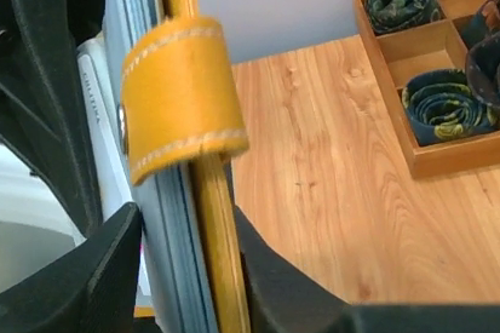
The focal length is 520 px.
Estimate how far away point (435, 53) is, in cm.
61.6
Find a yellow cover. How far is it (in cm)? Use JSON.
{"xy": [190, 128], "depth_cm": 8.8}
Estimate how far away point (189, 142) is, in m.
0.087
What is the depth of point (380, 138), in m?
0.578
